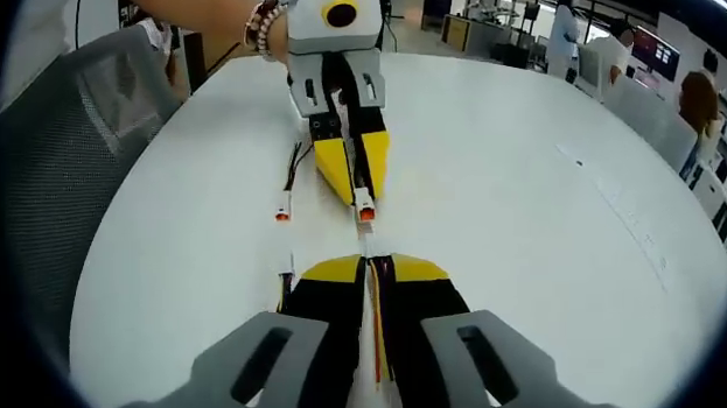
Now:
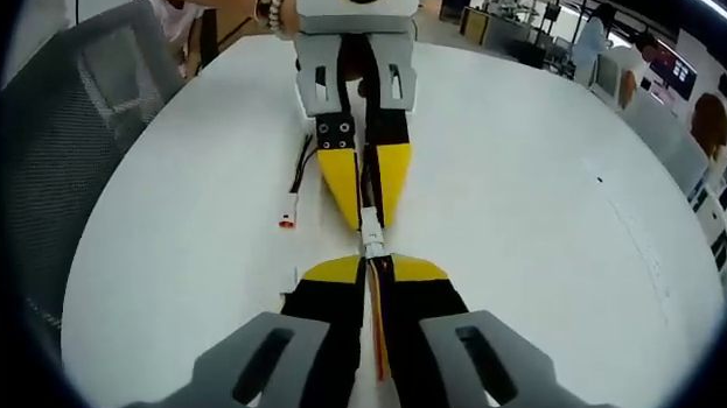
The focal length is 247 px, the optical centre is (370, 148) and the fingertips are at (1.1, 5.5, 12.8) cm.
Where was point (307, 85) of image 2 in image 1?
[299, 94]
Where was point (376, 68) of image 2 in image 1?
[353, 77]
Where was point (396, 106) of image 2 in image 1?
[372, 104]
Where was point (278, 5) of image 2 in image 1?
[265, 31]
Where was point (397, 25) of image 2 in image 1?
[368, 42]
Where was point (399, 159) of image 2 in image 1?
[380, 145]
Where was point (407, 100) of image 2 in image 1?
[380, 100]
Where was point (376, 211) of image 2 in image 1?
[367, 190]
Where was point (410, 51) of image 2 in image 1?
[378, 63]
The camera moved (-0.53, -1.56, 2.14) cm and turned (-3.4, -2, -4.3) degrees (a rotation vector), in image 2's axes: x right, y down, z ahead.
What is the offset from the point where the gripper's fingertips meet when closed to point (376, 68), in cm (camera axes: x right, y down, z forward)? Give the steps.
Same point in image 1: (353, 77)
Lens distortion: small
Corrected for the turn = (353, 77) rotated by (3.4, 2, 4.3) degrees = (367, 60)
Parallax in x = 367 − 376 = -9 px, too small to triangulate
Depth ≈ 15.6 cm
Right of the camera ≈ 0.4 cm
Down from the camera ≈ -5.3 cm
Offset = (right, down, depth) − fingertips = (0.4, -5.3, 15.6) − (1.1, 5.5, 12.8) = (-0.7, -10.8, 2.8) cm
Would closing now pinch that exact spot? no
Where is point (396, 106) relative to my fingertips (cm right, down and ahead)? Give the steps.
Same point in image 1: (372, 104)
Lens distortion: small
Corrected for the turn = (372, 104) rotated by (3.4, 2, 4.3) degrees = (385, 89)
Parallax in y = 89 − 106 = -17 px
Pixels from centre = 89 − 148 = -59 px
Depth = (focal length × move down − pixels from centre × move ahead) ÷ parallax = (247 × (-1.56) − (-59) × 2.14) ÷ (-17) = (-385.32 − (-126.26)) ÷ (-17) = -259.06 ÷ (-17) = 15.2 cm
Right of the camera = (x − centre x) × depth ÷ focal length = (396 − 370) × 15.2 ÷ 247 = 1.6 cm
Down from the camera = (y − centre y) × depth ÷ focal length = (106 − 148) × 15.2 ÷ 247 = -2.6 cm
Offset = (right, down, depth) − fingertips = (1.6, -2.6, 15.2) − (1.1, 5.5, 12.8) = (0.5, -8.1, 2.4) cm
Would closing now pinch that exact spot? no
